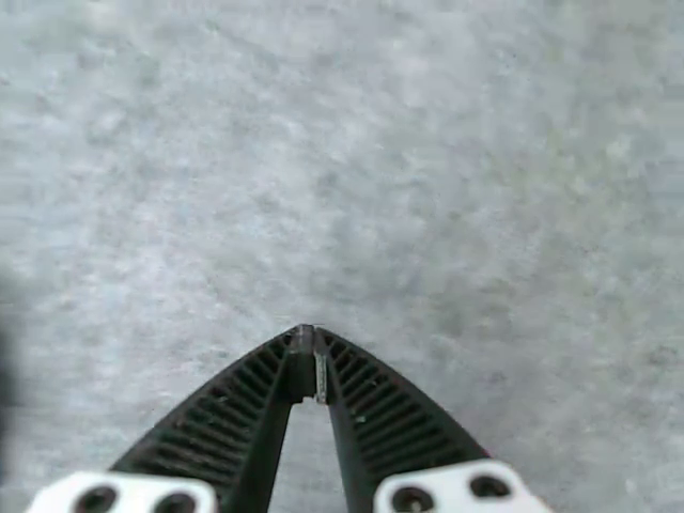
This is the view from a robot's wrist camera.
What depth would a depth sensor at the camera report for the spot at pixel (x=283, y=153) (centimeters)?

12.3

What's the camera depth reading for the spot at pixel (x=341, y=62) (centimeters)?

11.9

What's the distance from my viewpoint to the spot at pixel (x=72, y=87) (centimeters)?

11.8

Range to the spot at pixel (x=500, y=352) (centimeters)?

13.7

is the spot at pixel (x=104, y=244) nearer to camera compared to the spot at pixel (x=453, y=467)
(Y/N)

N

